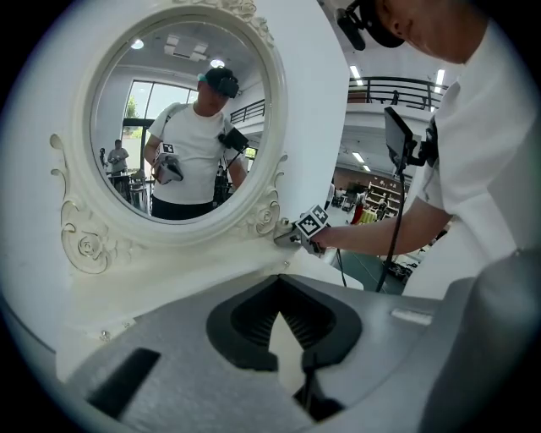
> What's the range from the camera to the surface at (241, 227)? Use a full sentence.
The camera sees the surface at (241, 227) at a depth of 42.2 centimeters.
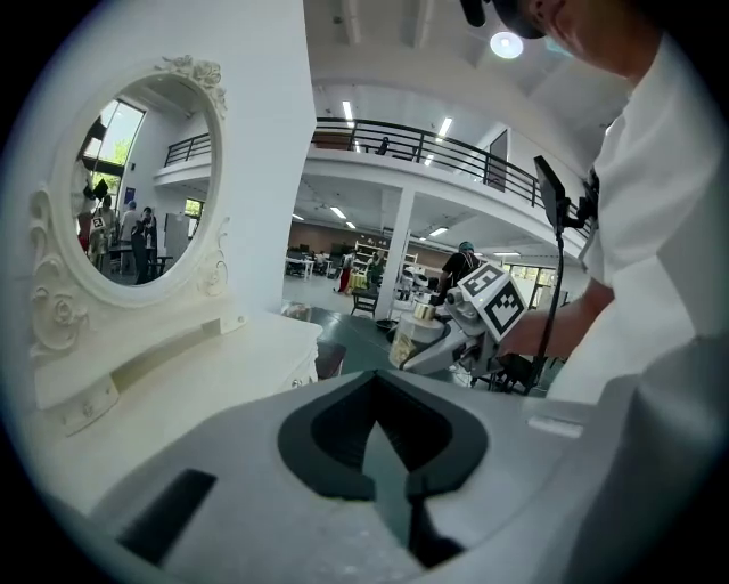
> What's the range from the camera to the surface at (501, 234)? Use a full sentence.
The camera sees the surface at (501, 234) at a depth of 352.9 centimeters.
